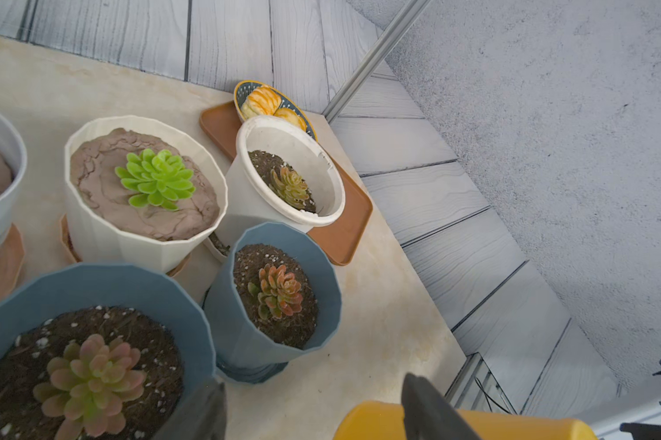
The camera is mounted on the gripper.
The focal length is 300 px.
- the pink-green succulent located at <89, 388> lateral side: Left.
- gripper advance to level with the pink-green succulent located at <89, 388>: 2.6 in.
